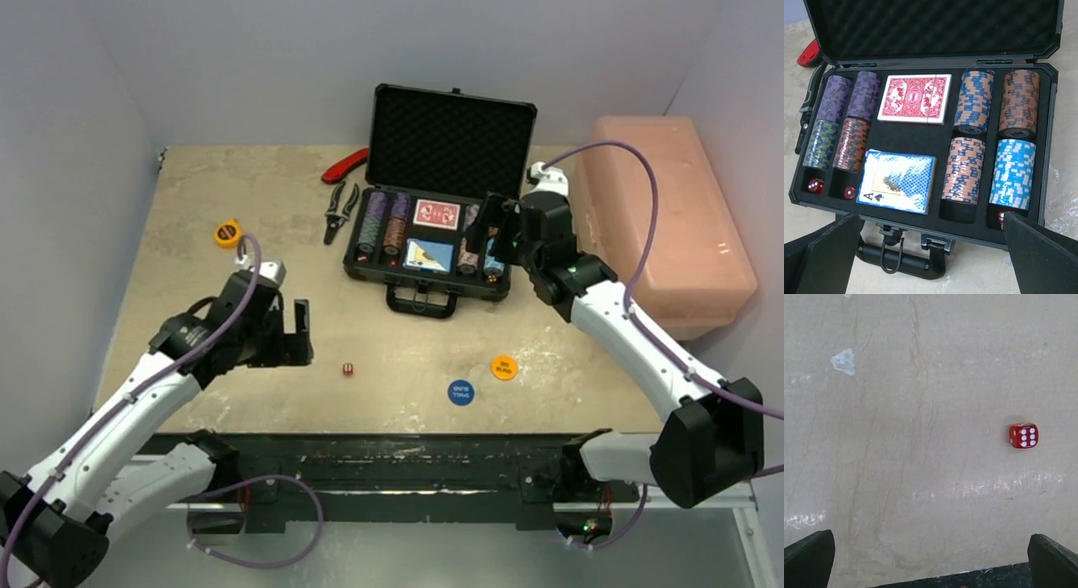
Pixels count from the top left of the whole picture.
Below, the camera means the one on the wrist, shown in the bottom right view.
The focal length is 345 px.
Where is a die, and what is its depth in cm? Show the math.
Position in the image: (1022, 436)
Opposite edges: (1008, 435), (1038, 435)
Apparent size = 1038 - 1008 = 30 px
Actual size: about 2.2 cm
Depth = focal length * actual size / apparent size = 345 * 2.2 / 30 = 25.3 cm
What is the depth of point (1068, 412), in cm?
28.0
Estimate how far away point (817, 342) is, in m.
0.230
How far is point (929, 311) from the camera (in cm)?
23.8
